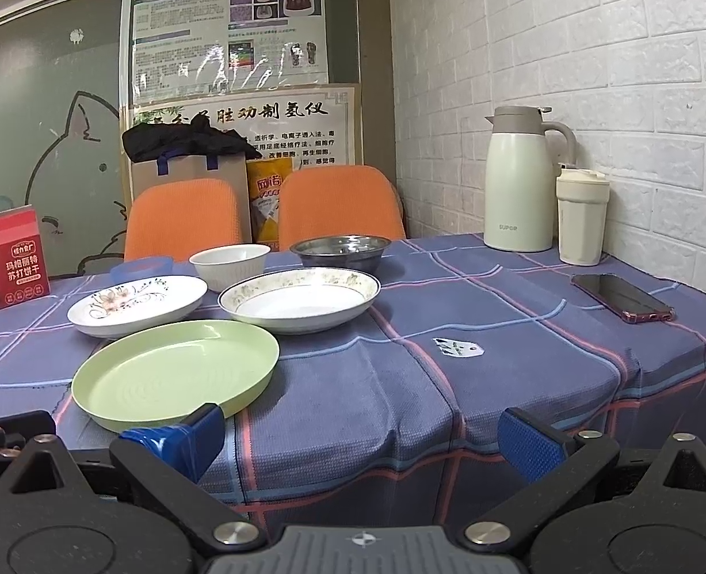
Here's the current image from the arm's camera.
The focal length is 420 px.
Say the depth of the point at (336, 431). Give it in feet. Roughly is fine. -> 1 ft, roughly.
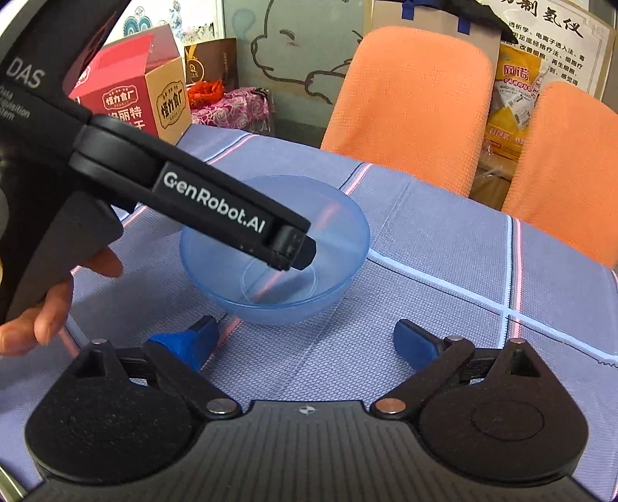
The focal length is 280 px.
Say the depth of the point at (285, 30). Give it in feet. Roughly is fine. -> 4 ft, roughly.
